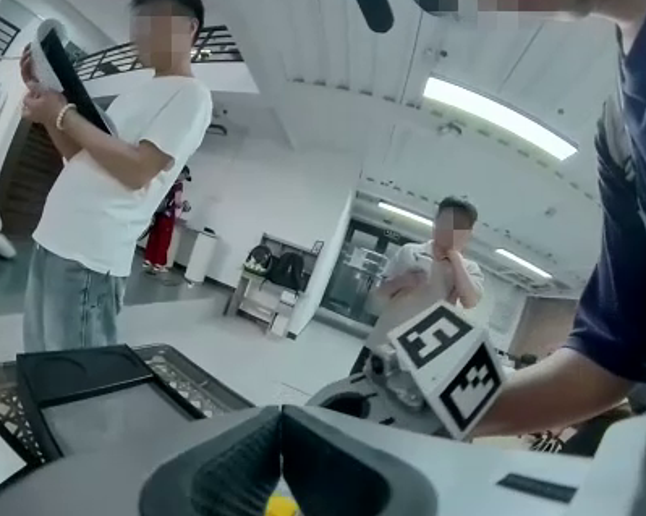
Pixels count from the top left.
Estimate how far the surface at (190, 374) lies from the surface at (263, 99) in the physical scene. Use feet. -> The 3D distance between the surface at (263, 99) and the surface at (190, 374) comes to 9.4 feet.
Give a pixel on a white shirt, and its distance along the optical axis in feet. Answer "can't see it" if you can't see it. -> (107, 212), 1.5 feet
